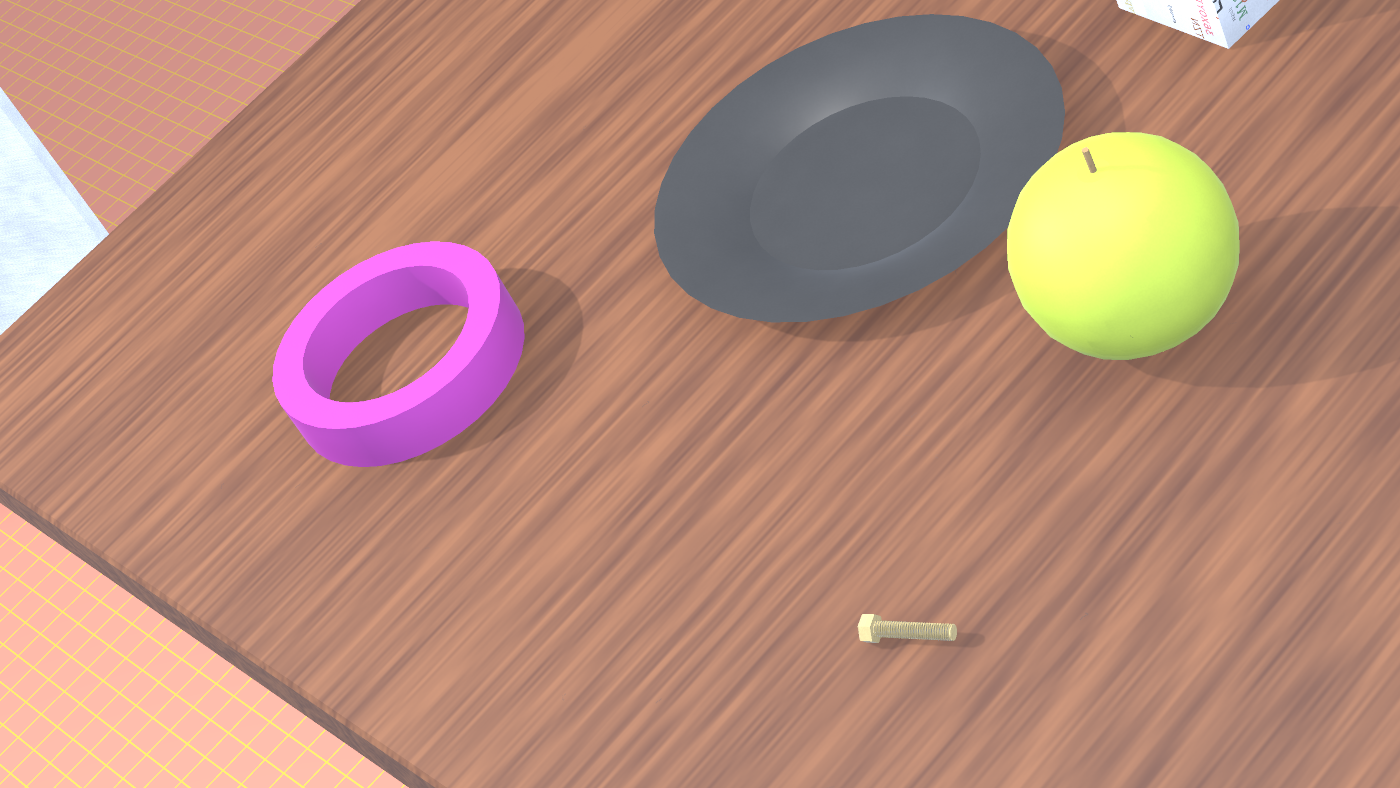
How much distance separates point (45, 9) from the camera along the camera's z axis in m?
3.26

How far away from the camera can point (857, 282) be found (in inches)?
41.49

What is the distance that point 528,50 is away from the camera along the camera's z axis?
1.26 metres

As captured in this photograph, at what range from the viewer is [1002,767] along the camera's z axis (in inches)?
34.87

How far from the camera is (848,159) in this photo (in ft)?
3.67

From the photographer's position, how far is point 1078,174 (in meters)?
0.95

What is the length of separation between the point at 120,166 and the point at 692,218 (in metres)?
1.95

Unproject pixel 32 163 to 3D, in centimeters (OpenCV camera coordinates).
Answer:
(-55.2, -19.1, 225.5)

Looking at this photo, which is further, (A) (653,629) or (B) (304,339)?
(B) (304,339)

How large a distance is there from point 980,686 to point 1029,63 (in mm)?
299

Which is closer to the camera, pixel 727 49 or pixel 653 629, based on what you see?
pixel 653 629

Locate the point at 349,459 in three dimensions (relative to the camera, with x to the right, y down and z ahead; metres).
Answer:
(-0.143, 0.027, 1.109)

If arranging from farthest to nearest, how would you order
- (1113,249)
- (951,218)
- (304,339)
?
(304,339) → (951,218) → (1113,249)

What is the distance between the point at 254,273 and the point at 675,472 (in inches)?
11.17

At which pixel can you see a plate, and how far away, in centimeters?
(857,168), 111.1 centimeters

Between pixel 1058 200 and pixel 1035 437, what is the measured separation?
0.291 feet

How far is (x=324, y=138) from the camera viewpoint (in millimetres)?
1281

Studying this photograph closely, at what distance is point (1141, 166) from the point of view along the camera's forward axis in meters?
0.94
